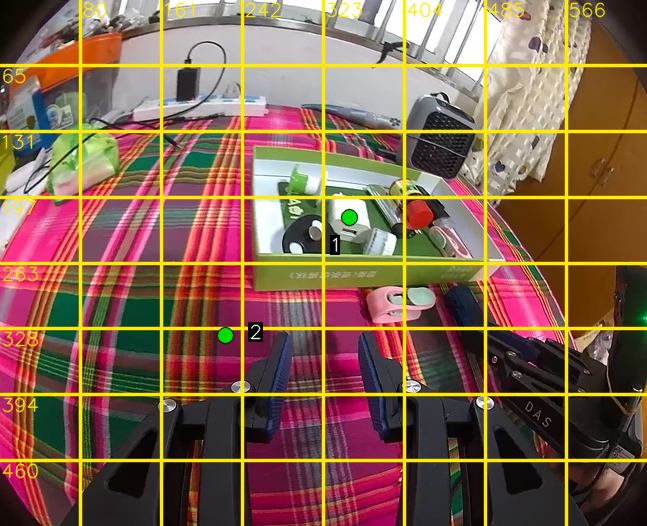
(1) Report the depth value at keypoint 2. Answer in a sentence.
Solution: The camera sees keypoint 2 at a depth of 133 millimetres.
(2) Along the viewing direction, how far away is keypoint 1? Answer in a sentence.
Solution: Keypoint 1 lies at roughly 194 millimetres from the camera.
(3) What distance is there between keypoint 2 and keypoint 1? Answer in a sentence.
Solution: Measured in 3D, the distance from keypoint 2 to keypoint 1 is 127 millimetres.
